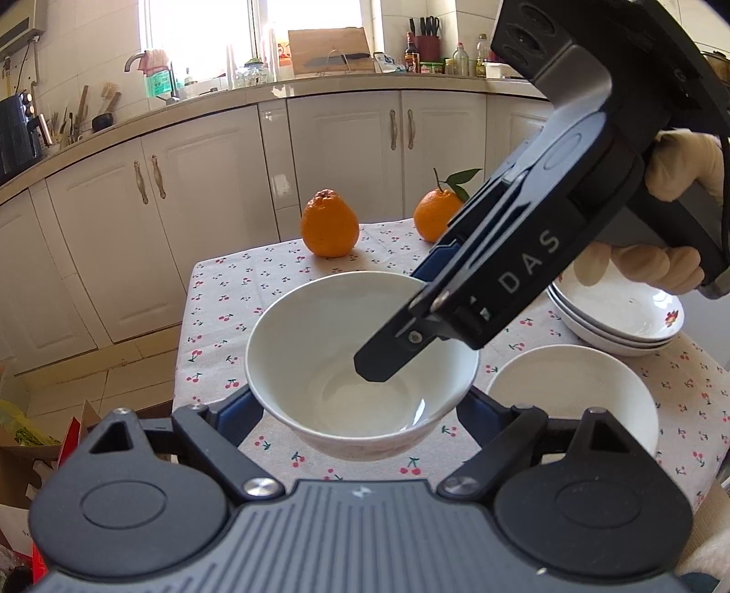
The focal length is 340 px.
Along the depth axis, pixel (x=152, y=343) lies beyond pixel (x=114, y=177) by 0.343m.
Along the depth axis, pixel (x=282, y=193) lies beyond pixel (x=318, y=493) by 0.989m.
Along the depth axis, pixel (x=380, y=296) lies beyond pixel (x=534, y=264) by 0.115m.
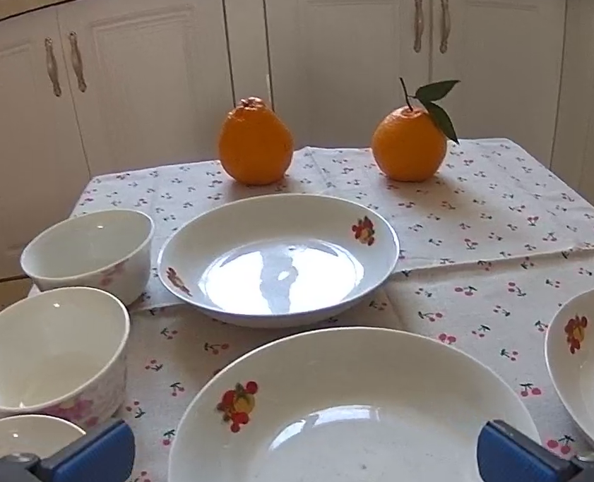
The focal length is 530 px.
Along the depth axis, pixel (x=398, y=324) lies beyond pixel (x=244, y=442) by 0.095m.
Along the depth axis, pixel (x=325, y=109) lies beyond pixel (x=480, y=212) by 0.724m.
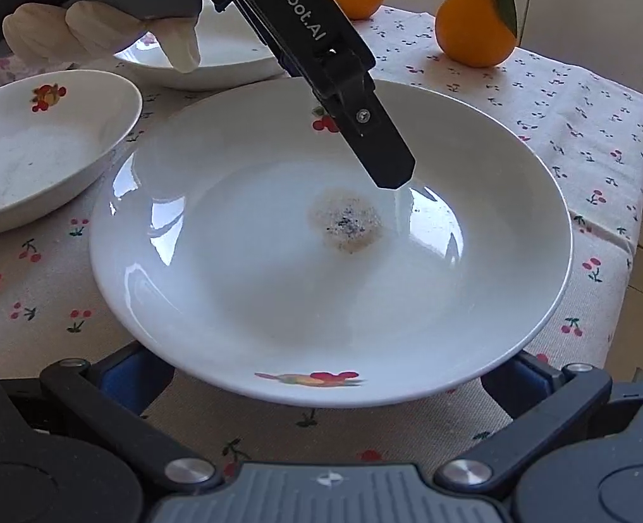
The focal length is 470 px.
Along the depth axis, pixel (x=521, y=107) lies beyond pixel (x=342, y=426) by 0.190m.
